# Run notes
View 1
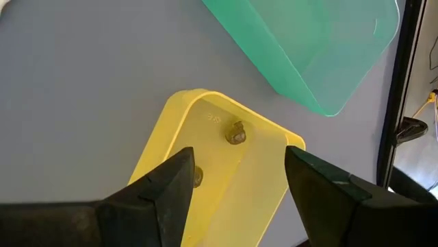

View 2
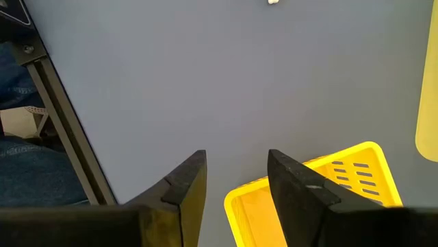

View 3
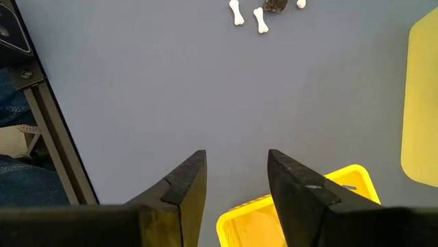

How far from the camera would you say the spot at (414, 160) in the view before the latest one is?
208 millimeters
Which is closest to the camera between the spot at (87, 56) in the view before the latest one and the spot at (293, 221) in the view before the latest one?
the spot at (293, 221) in the view before the latest one
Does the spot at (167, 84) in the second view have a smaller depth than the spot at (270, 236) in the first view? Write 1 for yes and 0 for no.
1
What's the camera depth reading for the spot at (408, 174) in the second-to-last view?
207 millimeters
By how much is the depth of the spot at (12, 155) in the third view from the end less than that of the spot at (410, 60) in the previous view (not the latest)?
53 millimeters
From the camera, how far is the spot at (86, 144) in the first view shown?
179 millimeters
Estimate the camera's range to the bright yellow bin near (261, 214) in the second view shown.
198 millimeters
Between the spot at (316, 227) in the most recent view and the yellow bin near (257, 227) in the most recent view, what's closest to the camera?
the spot at (316, 227) in the most recent view
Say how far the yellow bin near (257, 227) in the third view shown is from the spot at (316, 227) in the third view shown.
148 millimeters
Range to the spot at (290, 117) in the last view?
213 millimeters
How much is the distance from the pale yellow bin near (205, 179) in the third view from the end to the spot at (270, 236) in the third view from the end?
158 millimeters
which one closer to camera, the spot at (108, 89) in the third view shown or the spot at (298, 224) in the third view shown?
the spot at (298, 224) in the third view shown
